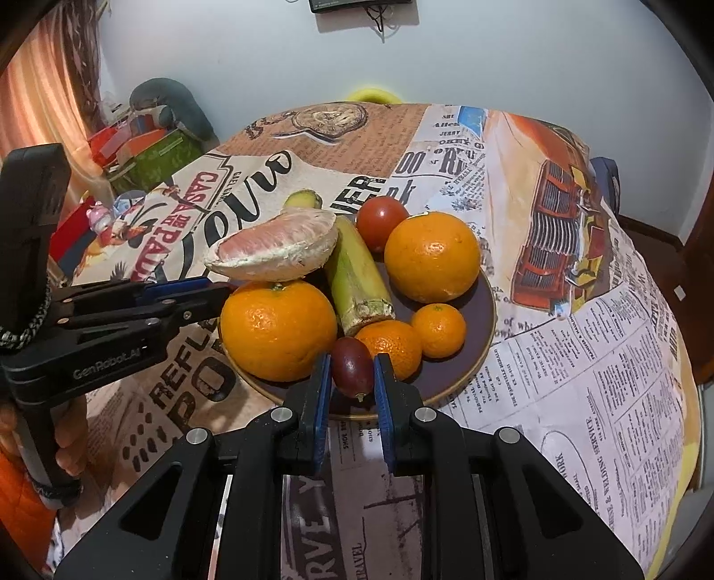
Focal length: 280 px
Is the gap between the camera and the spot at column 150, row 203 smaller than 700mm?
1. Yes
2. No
1. Yes
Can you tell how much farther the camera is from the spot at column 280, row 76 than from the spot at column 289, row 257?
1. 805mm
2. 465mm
1. 805mm
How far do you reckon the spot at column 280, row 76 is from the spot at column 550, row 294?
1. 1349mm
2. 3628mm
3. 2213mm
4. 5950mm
1. 1349mm
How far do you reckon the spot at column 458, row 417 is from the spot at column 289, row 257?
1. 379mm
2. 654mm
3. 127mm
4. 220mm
3. 127mm
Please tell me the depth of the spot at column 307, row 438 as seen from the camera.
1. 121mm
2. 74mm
2. 74mm
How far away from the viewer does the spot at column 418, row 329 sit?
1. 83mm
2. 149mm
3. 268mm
2. 149mm
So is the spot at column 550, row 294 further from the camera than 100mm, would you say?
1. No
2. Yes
2. Yes
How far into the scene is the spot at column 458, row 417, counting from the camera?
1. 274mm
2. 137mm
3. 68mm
2. 137mm
